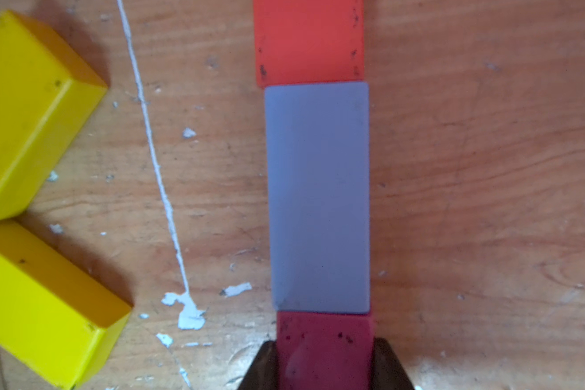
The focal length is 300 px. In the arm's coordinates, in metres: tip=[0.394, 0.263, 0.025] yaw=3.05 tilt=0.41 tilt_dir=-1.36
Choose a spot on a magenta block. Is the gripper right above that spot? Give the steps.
Magenta block: pixel (323, 388)
Where the gripper would land: (327, 356)
Error right in the image ≈ 0.000 m
Error up in the image ≈ -0.001 m
Image right, in the arm's axes = (cos(yaw), sin(yaw)) = (cos(3.05), sin(3.05)) = (-0.996, 0.091)
Image up, in the arm's axes = (-sin(yaw), cos(yaw)) = (-0.091, -0.996)
Move = error right * image right + error up * image up = 0.000 * (-0.996, 0.091) + (-0.001) * (-0.091, -0.996) = (0.000, 0.001) m
Target = tip + move = (0.394, 0.263) + (0.000, 0.001) = (0.394, 0.264) m
Distance to move = sqrt(0.000^2 + 0.001^2) = 0.001 m
Lined up (within 0.02 m)? 0.001 < 0.02, so yes
